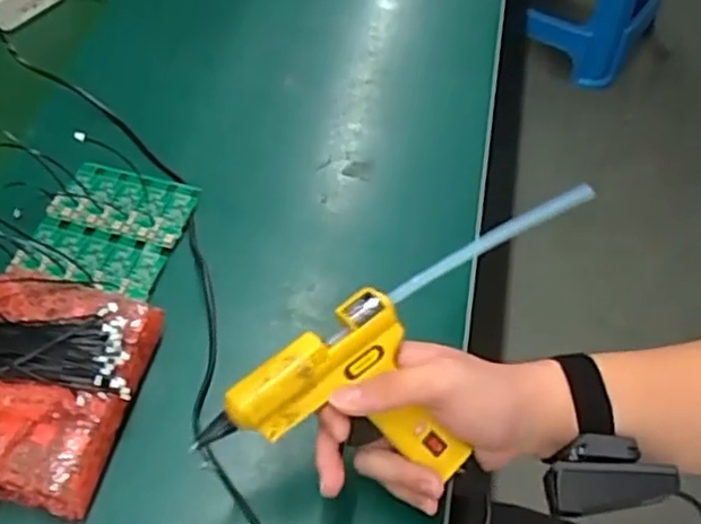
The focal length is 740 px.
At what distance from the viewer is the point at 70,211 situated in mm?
626

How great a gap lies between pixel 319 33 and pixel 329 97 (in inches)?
3.89

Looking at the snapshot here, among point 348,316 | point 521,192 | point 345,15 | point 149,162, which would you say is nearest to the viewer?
point 348,316

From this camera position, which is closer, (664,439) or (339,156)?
(664,439)

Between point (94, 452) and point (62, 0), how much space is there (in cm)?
58.5

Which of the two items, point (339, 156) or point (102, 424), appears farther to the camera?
point (339, 156)

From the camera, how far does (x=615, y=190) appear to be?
191.2 cm

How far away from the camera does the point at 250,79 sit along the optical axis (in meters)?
0.76

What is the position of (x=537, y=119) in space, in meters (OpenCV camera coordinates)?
(0.438, -0.337, 1.829)

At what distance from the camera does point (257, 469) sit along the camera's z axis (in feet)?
1.74

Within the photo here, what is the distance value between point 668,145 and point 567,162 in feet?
0.97

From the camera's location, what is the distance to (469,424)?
0.45 m

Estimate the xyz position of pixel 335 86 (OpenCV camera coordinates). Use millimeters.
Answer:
(-17, -182, 778)

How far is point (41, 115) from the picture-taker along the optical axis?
0.70m

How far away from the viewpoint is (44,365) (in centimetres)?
48.9

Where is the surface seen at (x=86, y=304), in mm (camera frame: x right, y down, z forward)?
(-199, 32, 538)

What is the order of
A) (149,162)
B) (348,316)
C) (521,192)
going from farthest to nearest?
1. (521,192)
2. (149,162)
3. (348,316)

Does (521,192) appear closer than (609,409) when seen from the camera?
No

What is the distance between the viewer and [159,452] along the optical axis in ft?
1.68

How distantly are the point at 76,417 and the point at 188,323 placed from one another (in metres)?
0.13

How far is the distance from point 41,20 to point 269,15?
25.9 cm

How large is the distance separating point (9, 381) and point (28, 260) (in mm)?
140

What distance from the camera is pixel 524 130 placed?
1.81 metres
